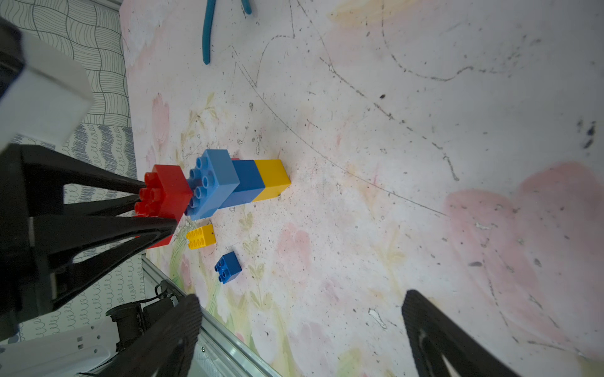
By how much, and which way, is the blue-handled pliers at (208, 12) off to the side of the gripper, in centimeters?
It comes to 13.4cm left.
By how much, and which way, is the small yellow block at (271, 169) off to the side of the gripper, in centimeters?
It comes to 3.2cm left.
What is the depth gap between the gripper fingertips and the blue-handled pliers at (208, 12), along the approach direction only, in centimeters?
31.3cm.
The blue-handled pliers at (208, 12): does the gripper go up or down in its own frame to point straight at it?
Move up.
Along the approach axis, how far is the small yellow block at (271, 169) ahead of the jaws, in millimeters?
150mm more.
